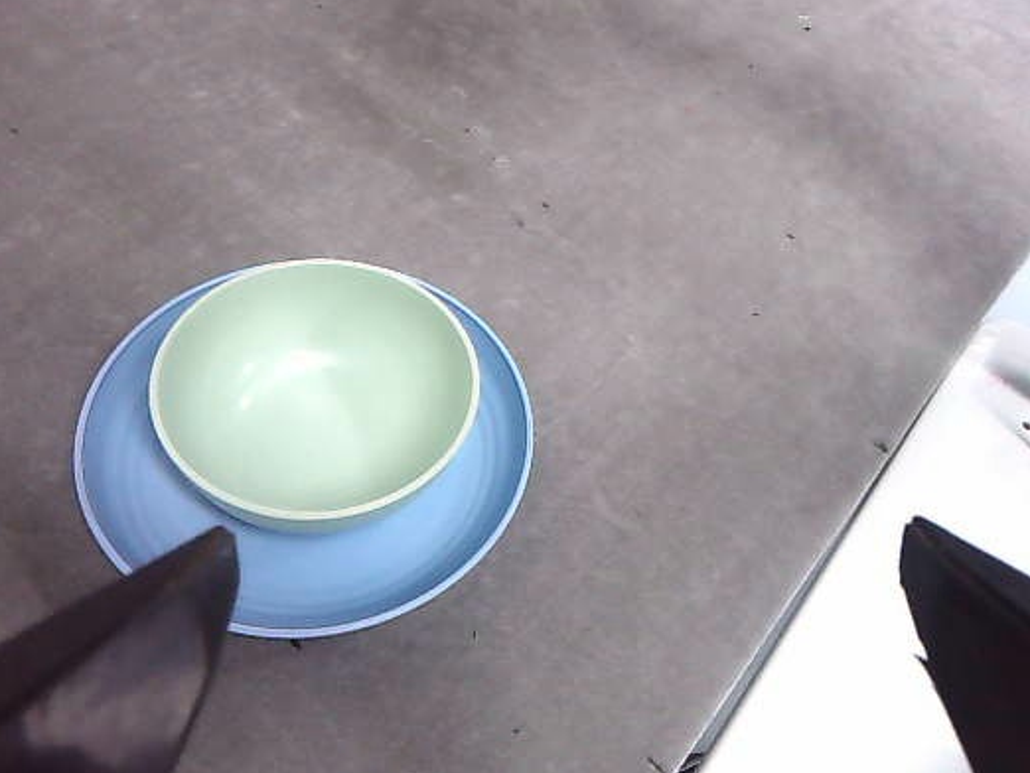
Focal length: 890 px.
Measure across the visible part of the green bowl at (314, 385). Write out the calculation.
True size: about 14.2 cm
Opposite edges: (174, 460), (456, 319)
Size in the image = sqrt((456 - 174)^2 + (460 - 319)^2) = 315 px
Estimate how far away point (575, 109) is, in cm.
63.8
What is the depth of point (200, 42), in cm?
60.4
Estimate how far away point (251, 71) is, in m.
0.60
